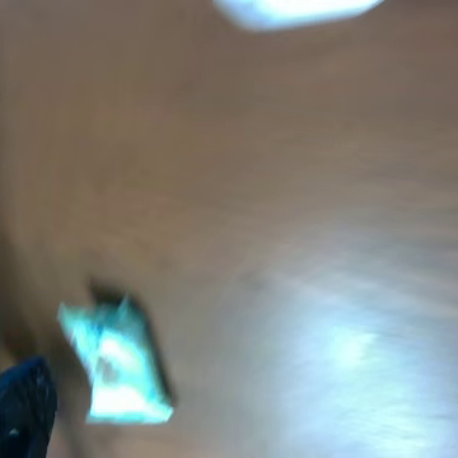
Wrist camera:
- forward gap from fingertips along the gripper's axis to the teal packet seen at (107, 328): 24cm
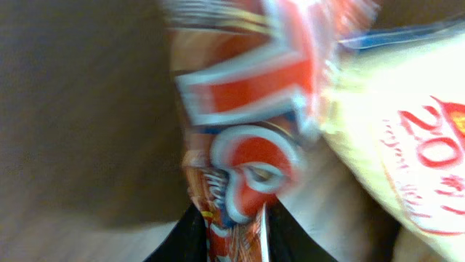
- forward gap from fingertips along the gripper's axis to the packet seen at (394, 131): 4cm
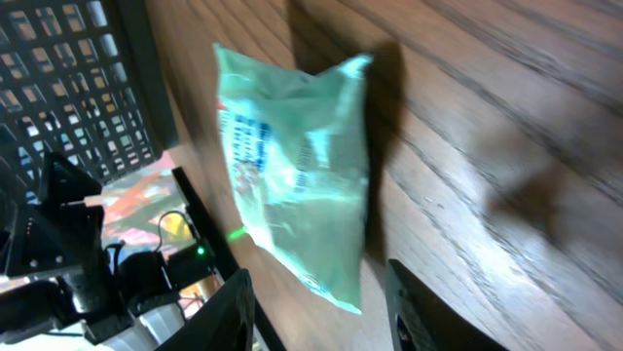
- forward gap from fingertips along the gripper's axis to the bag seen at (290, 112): 4cm
